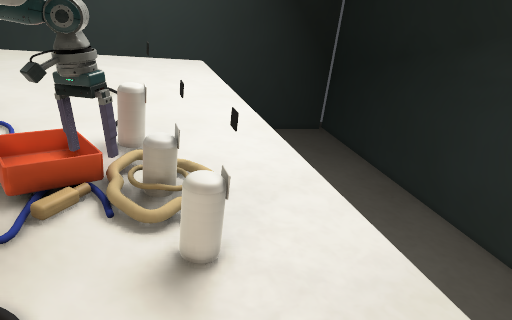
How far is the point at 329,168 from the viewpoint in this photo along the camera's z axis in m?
2.958

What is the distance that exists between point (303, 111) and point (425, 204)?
4.636ft

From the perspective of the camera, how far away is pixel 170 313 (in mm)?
576

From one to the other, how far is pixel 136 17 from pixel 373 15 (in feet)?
5.597

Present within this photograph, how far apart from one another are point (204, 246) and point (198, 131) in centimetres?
64.1

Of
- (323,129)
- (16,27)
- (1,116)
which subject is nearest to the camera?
(1,116)

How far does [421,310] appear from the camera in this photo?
0.641 meters

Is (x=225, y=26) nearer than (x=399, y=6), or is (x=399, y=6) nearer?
(x=399, y=6)

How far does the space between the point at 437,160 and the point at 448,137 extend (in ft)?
0.527

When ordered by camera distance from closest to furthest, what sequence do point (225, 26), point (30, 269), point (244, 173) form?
point (30, 269) < point (244, 173) < point (225, 26)

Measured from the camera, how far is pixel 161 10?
115.44 inches

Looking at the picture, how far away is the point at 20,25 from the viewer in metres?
2.695

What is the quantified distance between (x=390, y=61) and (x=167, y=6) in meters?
1.612

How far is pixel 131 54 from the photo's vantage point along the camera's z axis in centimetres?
298.8

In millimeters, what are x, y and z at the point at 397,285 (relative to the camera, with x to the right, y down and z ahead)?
(236, 209, 690)

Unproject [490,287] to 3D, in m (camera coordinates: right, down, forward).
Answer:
(1.075, 0.585, 1.901)

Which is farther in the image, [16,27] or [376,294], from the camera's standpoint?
[16,27]

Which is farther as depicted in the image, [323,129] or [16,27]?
[323,129]

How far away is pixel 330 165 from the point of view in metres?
3.011

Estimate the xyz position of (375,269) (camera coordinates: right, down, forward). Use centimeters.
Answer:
(20.9, 19.1, 72.4)

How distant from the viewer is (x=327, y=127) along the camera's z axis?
3.719m

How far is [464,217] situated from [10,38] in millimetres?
3009

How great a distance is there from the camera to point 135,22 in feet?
9.546
